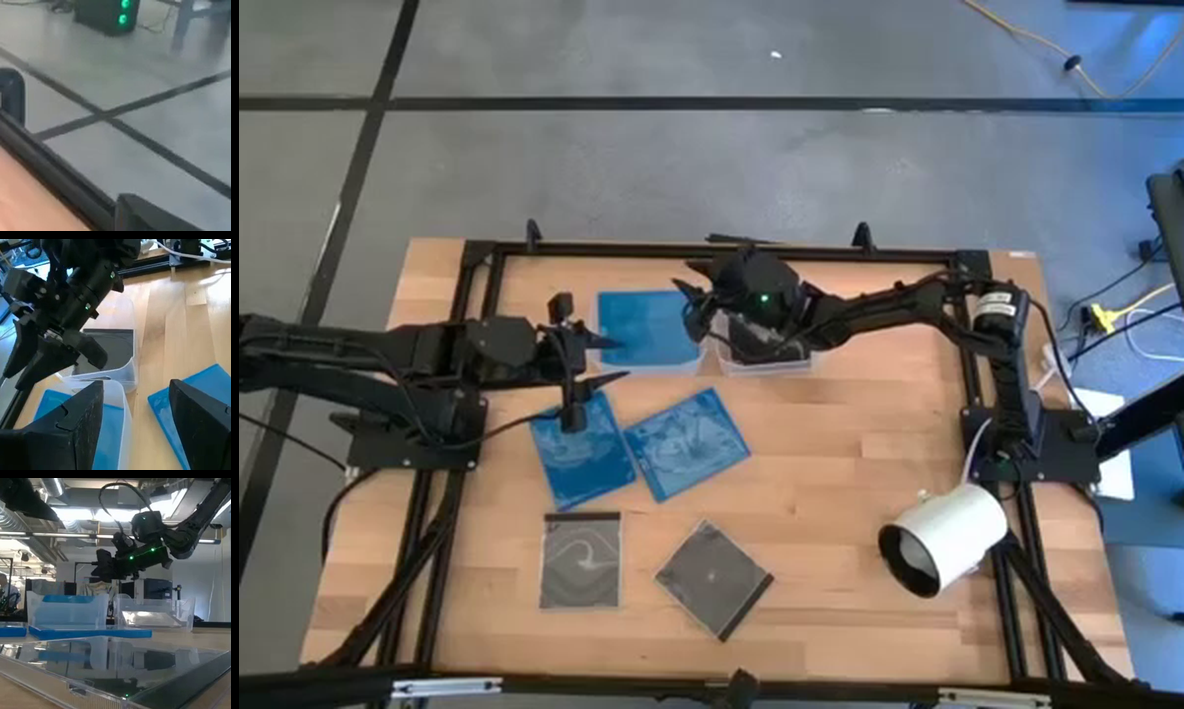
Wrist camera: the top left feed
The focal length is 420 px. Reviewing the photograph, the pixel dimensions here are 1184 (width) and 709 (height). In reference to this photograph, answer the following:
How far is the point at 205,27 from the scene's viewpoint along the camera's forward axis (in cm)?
378.2

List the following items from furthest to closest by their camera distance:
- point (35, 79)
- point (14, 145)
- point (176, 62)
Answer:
point (176, 62)
point (35, 79)
point (14, 145)

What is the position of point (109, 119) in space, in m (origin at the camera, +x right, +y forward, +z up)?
(-0.043, 2.256, -0.022)

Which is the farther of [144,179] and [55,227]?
[144,179]

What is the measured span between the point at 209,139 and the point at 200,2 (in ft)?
5.863

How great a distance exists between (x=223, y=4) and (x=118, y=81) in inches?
54.75

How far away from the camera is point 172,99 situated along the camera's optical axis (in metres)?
2.565

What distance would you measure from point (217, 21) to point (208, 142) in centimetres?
201.6

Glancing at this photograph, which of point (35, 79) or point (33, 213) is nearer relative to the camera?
point (33, 213)

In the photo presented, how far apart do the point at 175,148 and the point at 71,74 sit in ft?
3.046

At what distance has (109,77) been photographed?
2.753 m

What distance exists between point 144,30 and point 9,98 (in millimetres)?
3261

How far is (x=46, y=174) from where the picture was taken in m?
0.339

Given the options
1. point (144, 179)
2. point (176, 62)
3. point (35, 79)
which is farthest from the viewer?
point (176, 62)

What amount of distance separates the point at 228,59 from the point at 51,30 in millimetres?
1317

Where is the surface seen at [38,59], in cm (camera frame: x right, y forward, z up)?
(-52.4, 286.5, 38.2)

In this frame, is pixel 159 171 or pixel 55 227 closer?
pixel 55 227

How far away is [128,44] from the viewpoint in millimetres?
3315

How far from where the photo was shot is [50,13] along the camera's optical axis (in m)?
3.810

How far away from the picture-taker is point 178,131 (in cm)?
225.5

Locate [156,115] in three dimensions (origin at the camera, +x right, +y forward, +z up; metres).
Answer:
(0.201, 2.381, -0.003)

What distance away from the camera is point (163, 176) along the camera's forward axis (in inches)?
74.20

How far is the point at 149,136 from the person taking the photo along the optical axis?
2172 millimetres
